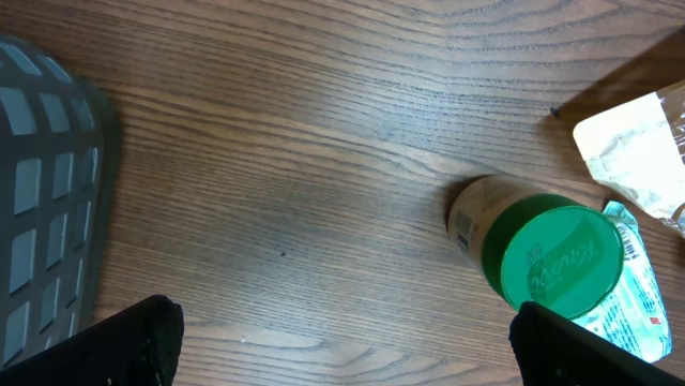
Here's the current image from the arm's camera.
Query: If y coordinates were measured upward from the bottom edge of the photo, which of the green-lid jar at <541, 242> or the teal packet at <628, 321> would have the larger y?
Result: The green-lid jar
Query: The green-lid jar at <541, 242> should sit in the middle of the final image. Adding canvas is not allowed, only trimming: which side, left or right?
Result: Left
